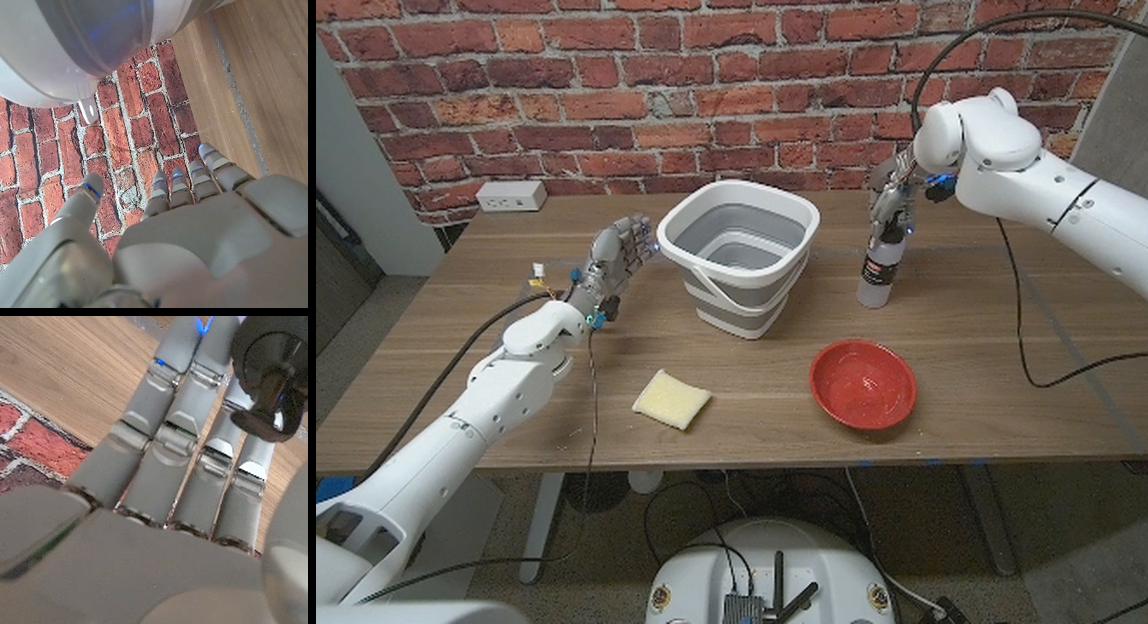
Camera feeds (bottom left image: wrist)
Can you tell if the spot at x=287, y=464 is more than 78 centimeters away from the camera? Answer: no
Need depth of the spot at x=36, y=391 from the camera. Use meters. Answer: The spot at x=36, y=391 appears at a camera distance of 0.491 meters.
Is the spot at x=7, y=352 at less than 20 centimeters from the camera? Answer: no
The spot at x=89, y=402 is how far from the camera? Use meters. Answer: The depth of the spot at x=89, y=402 is 0.453 meters.
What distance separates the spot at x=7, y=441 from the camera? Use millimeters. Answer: The camera sees the spot at x=7, y=441 at a depth of 513 millimeters.
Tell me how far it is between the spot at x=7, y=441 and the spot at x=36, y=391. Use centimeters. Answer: Going straight from the spot at x=7, y=441 to the spot at x=36, y=391 covers 8.5 centimeters.
